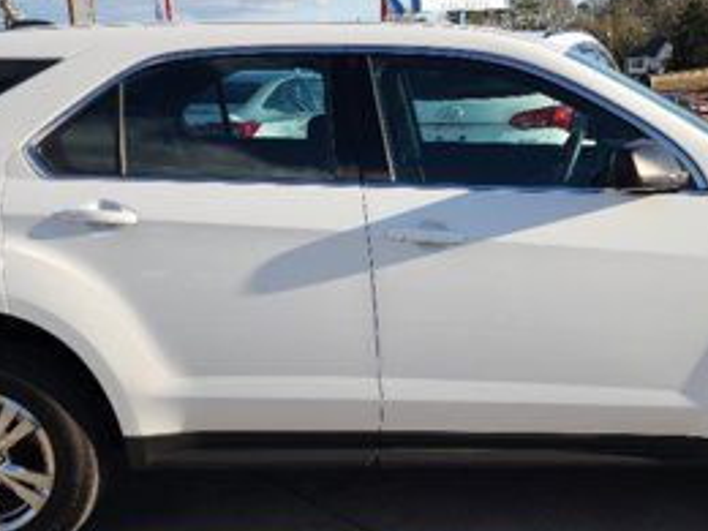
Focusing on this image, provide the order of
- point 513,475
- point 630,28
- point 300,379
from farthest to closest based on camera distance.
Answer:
point 630,28
point 513,475
point 300,379

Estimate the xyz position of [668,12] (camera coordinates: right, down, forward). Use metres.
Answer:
(16.91, -13.59, 64.23)

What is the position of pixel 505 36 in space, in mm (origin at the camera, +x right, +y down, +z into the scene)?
(493, -742, 3913)

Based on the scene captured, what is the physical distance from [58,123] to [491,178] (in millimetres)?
1399

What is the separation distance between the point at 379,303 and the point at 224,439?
682 mm

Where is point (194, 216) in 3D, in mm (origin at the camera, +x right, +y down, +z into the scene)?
(-493, -152, 3804)

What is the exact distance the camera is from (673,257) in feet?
12.0

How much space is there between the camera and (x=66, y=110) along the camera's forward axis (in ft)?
13.0

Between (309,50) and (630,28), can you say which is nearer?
(309,50)

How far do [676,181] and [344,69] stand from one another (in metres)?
1.11

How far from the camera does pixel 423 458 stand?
3.84 meters

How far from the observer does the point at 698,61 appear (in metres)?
59.1

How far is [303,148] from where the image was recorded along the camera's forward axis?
12.7 feet

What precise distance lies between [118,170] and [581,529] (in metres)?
1.95

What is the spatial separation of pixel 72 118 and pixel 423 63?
3.75 ft

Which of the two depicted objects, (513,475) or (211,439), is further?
(513,475)

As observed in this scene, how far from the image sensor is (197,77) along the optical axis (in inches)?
156

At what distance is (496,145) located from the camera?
12.7 feet

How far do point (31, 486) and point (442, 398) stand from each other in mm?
1367

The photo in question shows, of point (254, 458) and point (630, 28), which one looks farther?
point (630, 28)

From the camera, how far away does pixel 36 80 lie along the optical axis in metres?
3.99

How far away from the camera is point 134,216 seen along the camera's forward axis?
382 centimetres

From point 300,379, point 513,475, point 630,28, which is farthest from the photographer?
point 630,28
